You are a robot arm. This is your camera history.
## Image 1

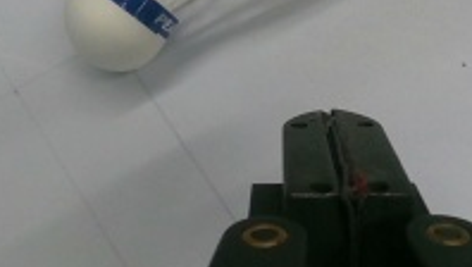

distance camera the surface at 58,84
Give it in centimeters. 15.6 cm
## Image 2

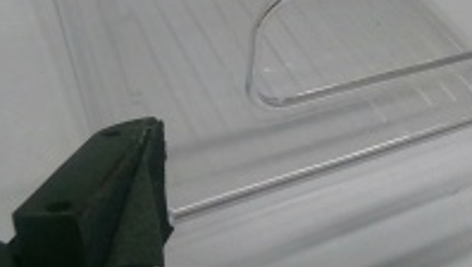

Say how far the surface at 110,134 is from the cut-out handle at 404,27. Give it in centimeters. 15.5 cm
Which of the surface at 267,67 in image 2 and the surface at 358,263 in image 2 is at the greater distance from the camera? The surface at 267,67 in image 2
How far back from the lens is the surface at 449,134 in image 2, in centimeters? 17.5 cm
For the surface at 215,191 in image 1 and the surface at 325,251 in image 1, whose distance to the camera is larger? The surface at 215,191 in image 1
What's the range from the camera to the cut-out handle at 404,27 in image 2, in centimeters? 21.3 cm
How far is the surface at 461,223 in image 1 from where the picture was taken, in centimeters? 7.8 cm
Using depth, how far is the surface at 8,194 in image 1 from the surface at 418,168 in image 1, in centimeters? 11.5 cm
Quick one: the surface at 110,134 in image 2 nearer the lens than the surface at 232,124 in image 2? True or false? True
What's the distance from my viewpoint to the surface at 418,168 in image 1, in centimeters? 14.8 cm
